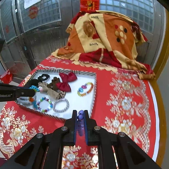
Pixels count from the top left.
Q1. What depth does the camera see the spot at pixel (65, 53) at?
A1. Around 553 millimetres.

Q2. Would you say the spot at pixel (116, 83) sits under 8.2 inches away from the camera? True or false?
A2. false

